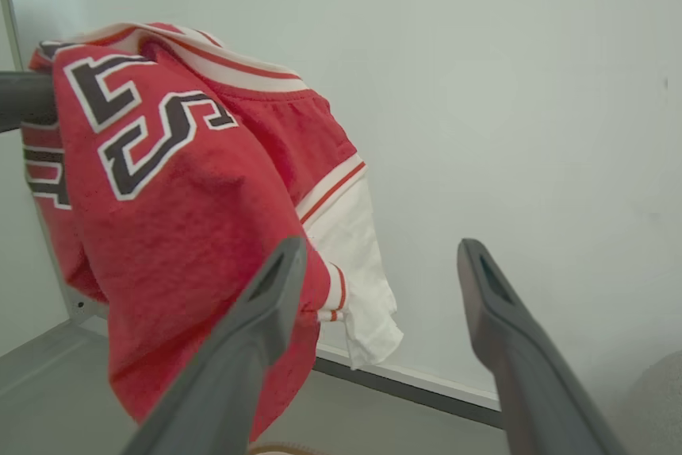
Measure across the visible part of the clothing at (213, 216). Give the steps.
Actual span ≈ 17.4 cm
Edge pixels: (62, 273), (362, 161)
Span in the image = √((362 − 62)² + (273 − 161)²) = 320 px
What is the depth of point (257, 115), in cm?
20.7
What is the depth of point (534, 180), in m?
0.532
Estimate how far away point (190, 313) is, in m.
0.165
